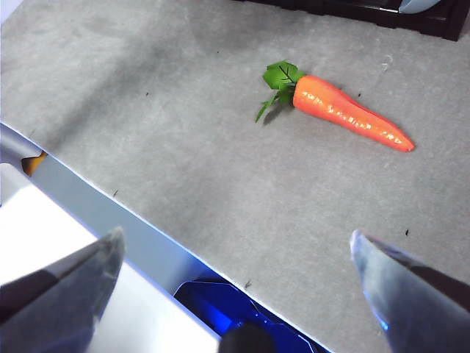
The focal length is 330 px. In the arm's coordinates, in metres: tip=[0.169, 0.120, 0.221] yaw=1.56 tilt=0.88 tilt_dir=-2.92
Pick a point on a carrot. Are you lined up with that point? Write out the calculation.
Carrot: at (312, 95)
Spot straight below the gripper: (299, 303)
Gap right in the picture ≈ 0.035 m
Gap up in the picture ≈ 0.209 m
Picture right, in the arm's axes = (cos(yaw), sin(yaw)) = (cos(1.56), sin(1.56)) = (0.011, 1.000)
Picture up, in the arm's axes = (-sin(yaw), cos(yaw)) = (-1.000, 0.011)
Move = gap right × picture right + gap up × picture up = 0.035 × (0.011, 1.000) + 0.209 × (-1.000, 0.011) = (-0.209, 0.037) m
New position = tip + move = (0.169, 0.120) + (-0.209, 0.037) = (-0.040, 0.157) m
Distance to move = √((-0.209)² + 0.037²) = 0.212 m
Lined up (within 0.02 m)? 0.212 ≥ 0.02, so no
